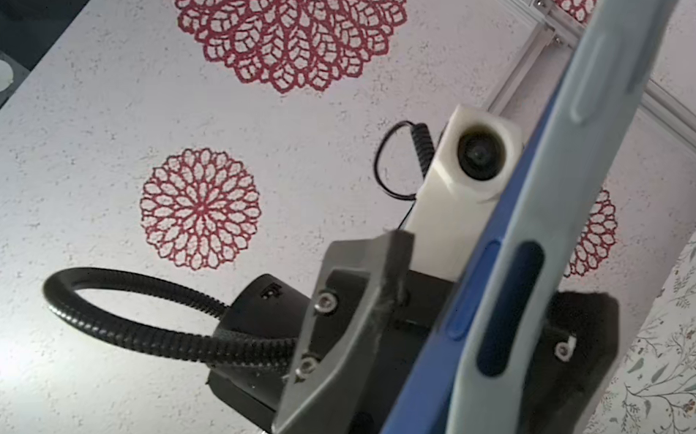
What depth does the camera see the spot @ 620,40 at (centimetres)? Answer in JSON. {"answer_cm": 7.5}
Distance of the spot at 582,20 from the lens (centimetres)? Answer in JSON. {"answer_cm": 76.4}
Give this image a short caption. Robot gripper with a blue and grey object
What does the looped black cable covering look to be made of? It looks like ribbed black plastic.
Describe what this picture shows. A black gripper with a ribbed cable and a long blue and grey object with slots are seen close up above a pale surface with red lacy round patterns, with a white part with a dark round opening behind them.
